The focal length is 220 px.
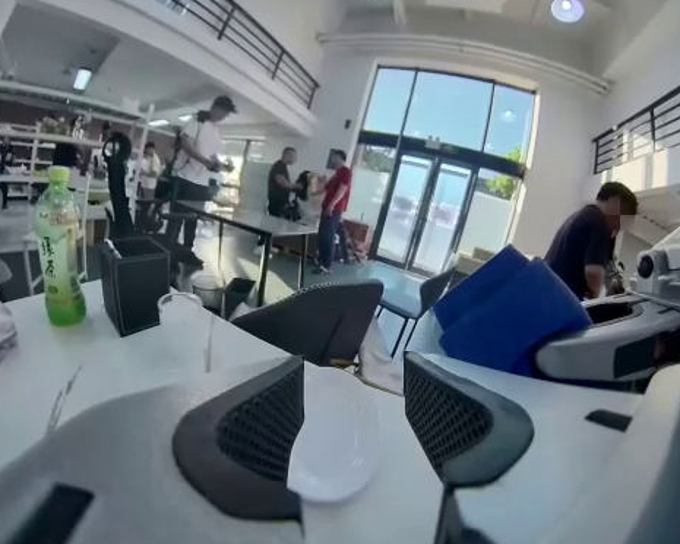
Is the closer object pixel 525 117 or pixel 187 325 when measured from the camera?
pixel 187 325

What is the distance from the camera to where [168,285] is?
293 millimetres

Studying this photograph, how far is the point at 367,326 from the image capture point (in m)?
0.699

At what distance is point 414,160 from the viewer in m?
4.044

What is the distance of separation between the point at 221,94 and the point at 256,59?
86.8 cm

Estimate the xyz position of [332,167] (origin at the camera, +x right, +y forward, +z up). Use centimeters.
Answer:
(-17.0, 438.0, 222.0)

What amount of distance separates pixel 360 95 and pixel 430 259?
12.630ft

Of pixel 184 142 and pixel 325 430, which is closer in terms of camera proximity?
pixel 325 430

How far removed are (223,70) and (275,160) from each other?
2.680 meters

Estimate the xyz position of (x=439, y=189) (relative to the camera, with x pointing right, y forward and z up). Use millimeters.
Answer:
(2003, 4004, 1642)

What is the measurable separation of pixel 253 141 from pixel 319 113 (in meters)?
1.989

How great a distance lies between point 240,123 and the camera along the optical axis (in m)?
4.898

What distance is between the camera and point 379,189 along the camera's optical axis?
438.8 centimetres

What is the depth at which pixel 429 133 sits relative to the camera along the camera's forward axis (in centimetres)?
380.9

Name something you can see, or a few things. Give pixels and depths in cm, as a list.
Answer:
- small white plate (335, 442): 22.0 cm

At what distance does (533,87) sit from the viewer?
2660mm

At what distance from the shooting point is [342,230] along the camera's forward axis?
147.97 inches

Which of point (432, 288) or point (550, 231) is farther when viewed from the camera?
point (550, 231)
